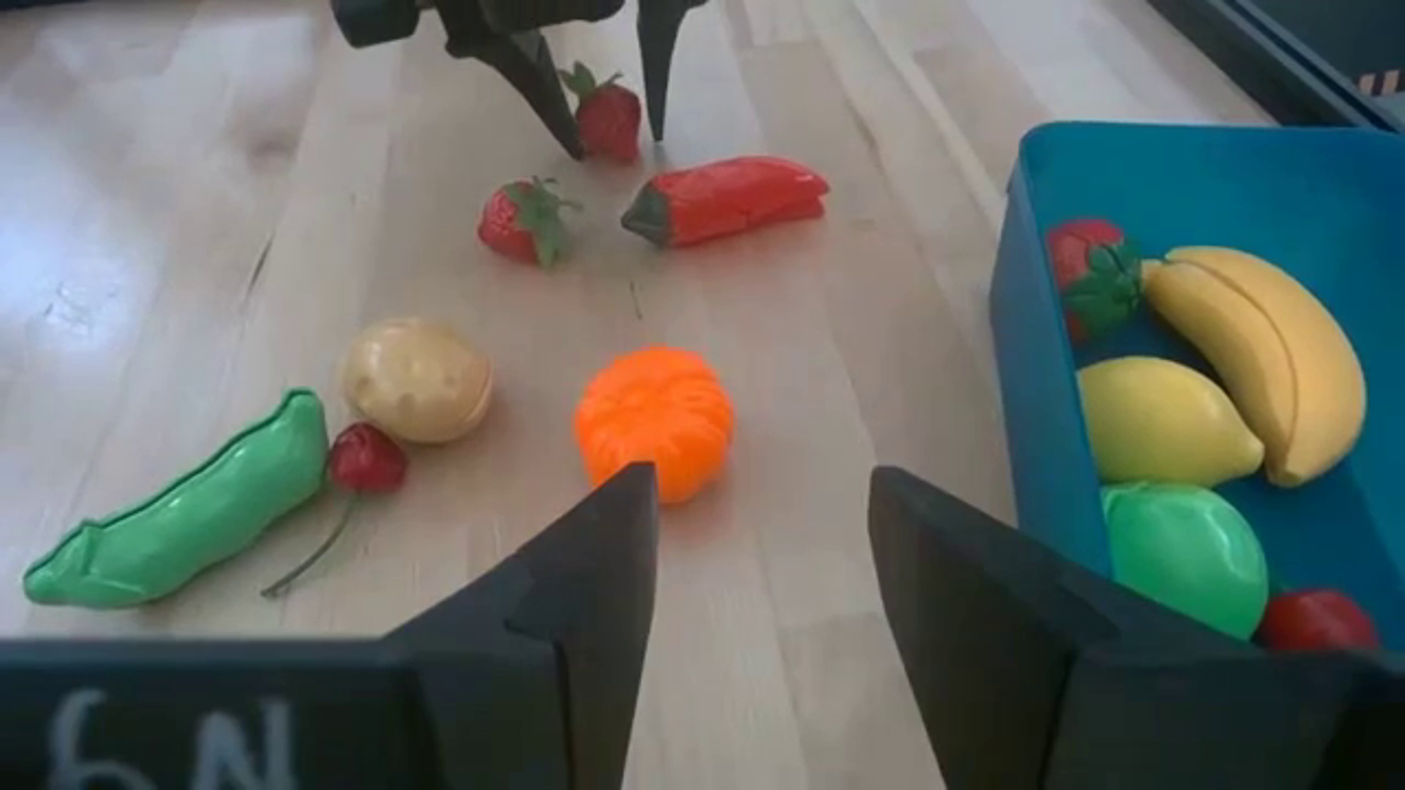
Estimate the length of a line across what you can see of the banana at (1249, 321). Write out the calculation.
Real size ≈ 8.3 cm
Endpoints: (1198, 246), (1341, 456)
Apparent size = √((1341 - 1198)² + (456 - 246)²) = 254 px
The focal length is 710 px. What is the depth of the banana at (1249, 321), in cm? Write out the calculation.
Distance = focal length · real size / apparent size = 710 · 8.3 / 254 = 23.2 cm
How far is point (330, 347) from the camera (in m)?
0.288
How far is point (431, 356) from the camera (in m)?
0.239
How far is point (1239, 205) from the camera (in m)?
0.248
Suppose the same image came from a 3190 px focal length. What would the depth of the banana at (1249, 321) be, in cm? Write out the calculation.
Distance = focal length · real size / apparent size = 3190 · 8.3 / 254 = 104.2 cm
